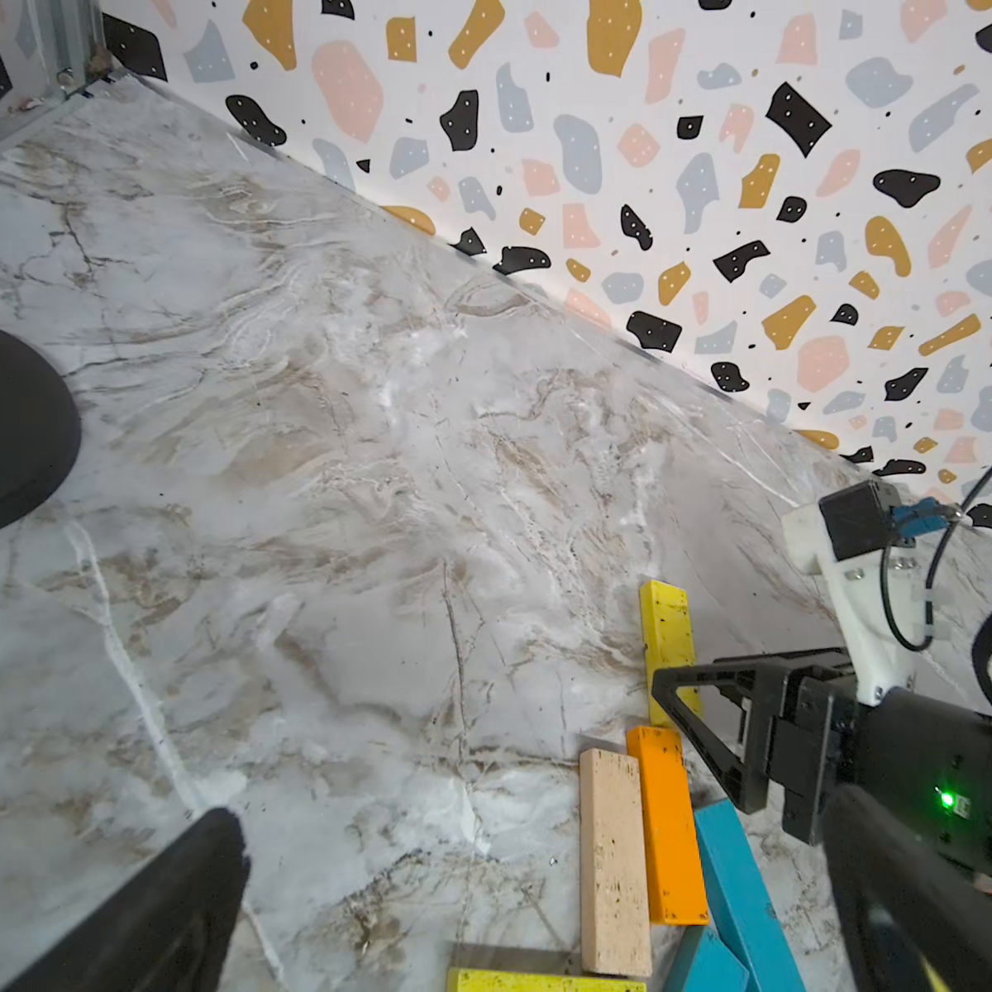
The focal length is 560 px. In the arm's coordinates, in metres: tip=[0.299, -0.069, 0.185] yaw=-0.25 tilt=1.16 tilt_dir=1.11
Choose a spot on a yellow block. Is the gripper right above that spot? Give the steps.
Yellow block: pixel (663, 601)
Going straight down, the gripper lands at: (323, 907)
Offset right in the image: about 0.183 m
Offset up in the image: about 0.159 m
Image right, in the arm's axes = (cos(yaw), sin(yaw)) = (cos(-0.25), sin(-0.25)) = (0.969, -0.247)
Image up, in the arm's axes = (-sin(yaw), cos(yaw)) = (0.247, 0.969)
Move = offset right * image right + offset up * image up = 0.183 * (0.969, -0.247) + 0.159 * (0.247, 0.969) = (0.217, 0.109) m
Goal = tip + move = (0.299, -0.069) + (0.217, 0.109) = (0.516, 0.040) m
Distance to move = sqrt(0.217^2 + 0.109^2) = 0.243 m
Lined up (within 0.02 m)? 0.243 >= 0.02, so no
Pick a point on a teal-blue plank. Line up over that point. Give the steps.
Teal-blue plank: pixel (740, 900)
Going straight down, the gripper lands at: (323, 907)
Offset right in the image: about 0.201 m
Offset up in the image: about 0.006 m
Image right, in the arm's axes = (cos(yaw), sin(yaw)) = (cos(-0.25), sin(-0.25)) = (0.969, -0.247)
Image up, in the arm's axes = (-sin(yaw), cos(yaw)) = (0.247, 0.969)
Move = offset right * image right + offset up * image up = 0.201 * (0.969, -0.247) + 0.006 * (0.247, 0.969) = (0.196, -0.044) m
Goal = tip + move = (0.299, -0.069) + (0.196, -0.044) = (0.495, -0.113) m
Distance to move = sqrt(0.196^2 + (-0.044)^2) = 0.201 m
Lined up before the move (within 0.02 m)? 0.201 >= 0.02, so no
